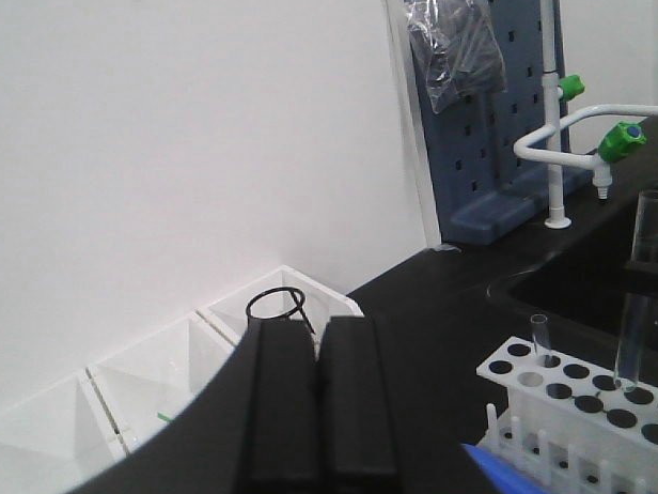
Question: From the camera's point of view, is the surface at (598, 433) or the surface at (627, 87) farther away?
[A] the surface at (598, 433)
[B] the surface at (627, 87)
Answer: [B] the surface at (627, 87)

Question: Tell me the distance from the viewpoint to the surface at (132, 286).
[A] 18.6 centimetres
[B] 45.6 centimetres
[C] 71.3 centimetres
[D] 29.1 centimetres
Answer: [C] 71.3 centimetres

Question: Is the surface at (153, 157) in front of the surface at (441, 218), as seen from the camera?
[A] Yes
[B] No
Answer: [A] Yes

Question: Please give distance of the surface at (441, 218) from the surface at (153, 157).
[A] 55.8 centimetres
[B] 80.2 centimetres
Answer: [A] 55.8 centimetres

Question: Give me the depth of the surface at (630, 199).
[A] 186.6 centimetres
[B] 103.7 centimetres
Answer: [B] 103.7 centimetres

